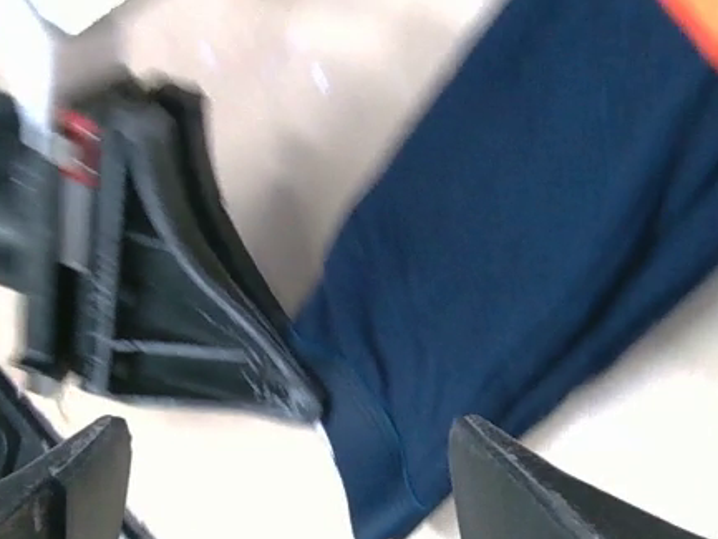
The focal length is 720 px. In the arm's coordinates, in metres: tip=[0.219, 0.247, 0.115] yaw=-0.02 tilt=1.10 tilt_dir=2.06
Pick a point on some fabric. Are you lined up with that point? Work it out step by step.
Fabric: pixel (602, 153)
Spot straight below the gripper: (530, 403)
Error right in the image ≈ 0.031 m
Error up in the image ≈ 0.069 m
Image right, in the arm's axes = (cos(yaw), sin(yaw)) = (cos(-0.02), sin(-0.02)) = (1.000, -0.020)
Image up, in the arm's axes = (-sin(yaw), cos(yaw)) = (0.020, 1.000)
Move = error right · image right + error up · image up = 0.031 · (1.000, -0.020) + 0.069 · (0.020, 1.000) = (0.032, 0.068) m
New position = tip + move = (0.219, 0.247) + (0.032, 0.068) = (0.251, 0.315) m
Distance to move = √(0.032² + 0.068²) = 0.075 m
Lined up (within 0.02 m)? 0.075 ≥ 0.02, so no
